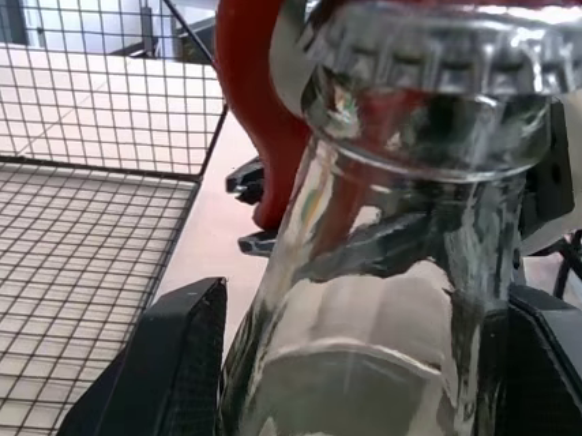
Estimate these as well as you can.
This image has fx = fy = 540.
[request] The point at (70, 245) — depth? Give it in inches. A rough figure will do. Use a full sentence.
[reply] Along the camera's viewing axis, the point at (70, 245) is 13 inches out.
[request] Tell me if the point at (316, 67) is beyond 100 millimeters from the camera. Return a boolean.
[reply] false
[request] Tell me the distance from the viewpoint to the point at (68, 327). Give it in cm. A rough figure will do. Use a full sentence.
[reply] The distance from the camera to the point at (68, 327) is 26 centimeters.
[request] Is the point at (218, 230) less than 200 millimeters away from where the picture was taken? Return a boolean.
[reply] false
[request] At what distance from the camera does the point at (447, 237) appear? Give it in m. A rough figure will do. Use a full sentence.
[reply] The point at (447, 237) appears at a camera distance of 0.07 meters.
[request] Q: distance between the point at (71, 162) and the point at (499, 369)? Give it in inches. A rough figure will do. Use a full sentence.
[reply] Measured point to point, the point at (71, 162) and the point at (499, 369) are 16 inches apart.
